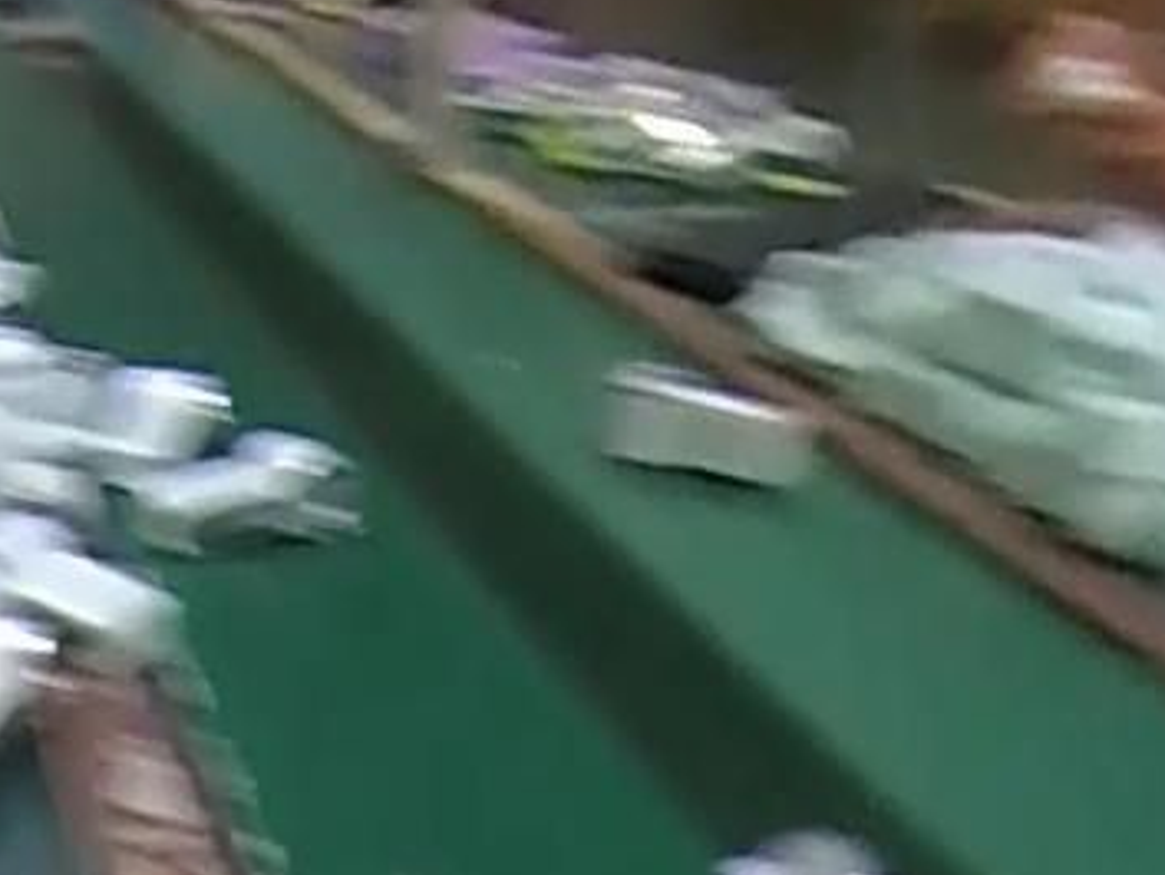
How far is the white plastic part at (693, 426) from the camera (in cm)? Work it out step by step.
Edges: (602, 405), (815, 446)
True span ≈ 11.5 cm
Span in the image = √((815 - 602)² + (446 - 405)²) = 217 px
Focal length ≈ 1910 px
Depth = focal length · true span / span in the image = 1910 · 11.5 / 217 = 101.2 cm
